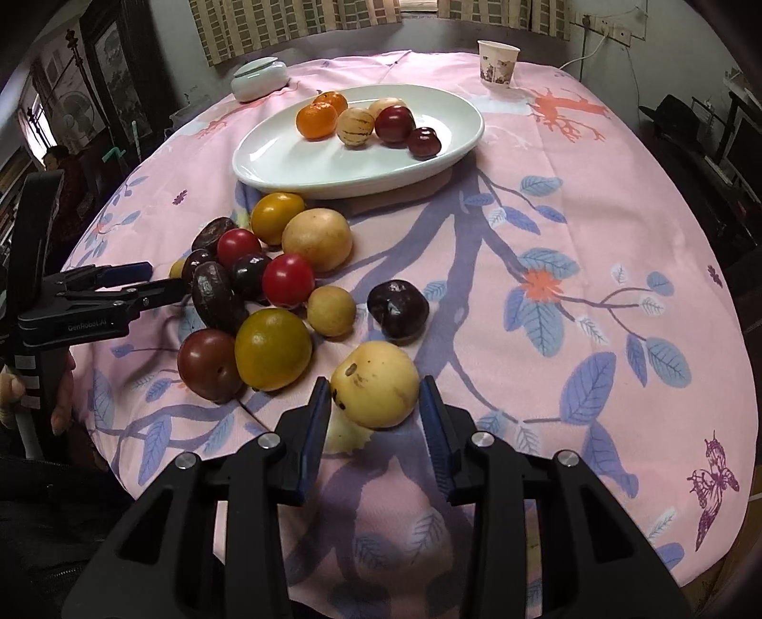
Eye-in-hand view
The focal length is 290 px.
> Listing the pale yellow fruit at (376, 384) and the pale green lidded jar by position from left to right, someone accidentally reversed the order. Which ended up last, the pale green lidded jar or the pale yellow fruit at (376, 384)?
the pale green lidded jar
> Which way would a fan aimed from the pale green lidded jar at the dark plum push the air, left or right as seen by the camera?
right
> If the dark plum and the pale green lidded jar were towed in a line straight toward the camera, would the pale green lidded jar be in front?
no
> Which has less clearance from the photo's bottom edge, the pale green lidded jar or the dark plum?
the dark plum
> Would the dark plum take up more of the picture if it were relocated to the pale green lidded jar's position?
no
